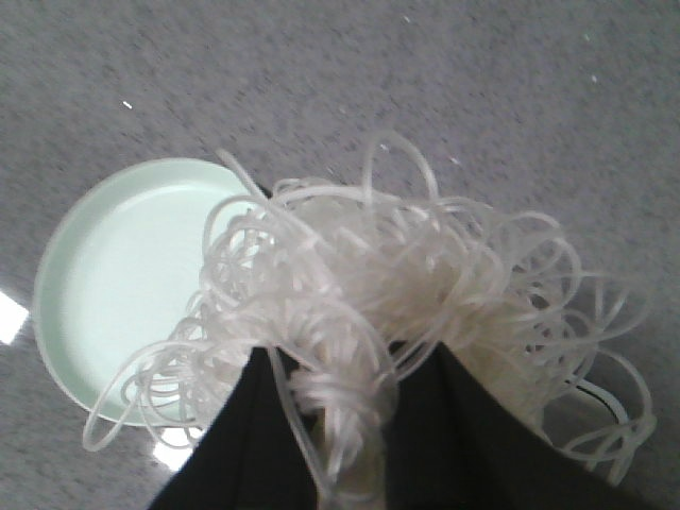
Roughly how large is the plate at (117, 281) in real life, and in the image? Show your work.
Actual span ≈ 17.3 cm
Edges: (59, 385), (181, 158)
Span in pixels = √((181 − 59)² + (385 − 158)²) = 258 px
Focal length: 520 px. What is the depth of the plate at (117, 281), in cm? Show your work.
Depth = focal length × actual span / span in pixels = 520 × 17.3 / 258 = 34.9 cm
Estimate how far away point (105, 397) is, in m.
0.343
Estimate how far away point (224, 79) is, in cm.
43.4
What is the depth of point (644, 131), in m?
0.367
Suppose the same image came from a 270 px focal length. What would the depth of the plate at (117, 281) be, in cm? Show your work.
Depth = focal length × actual span / span in pixels = 270 × 17.3 / 258 = 18.1 cm
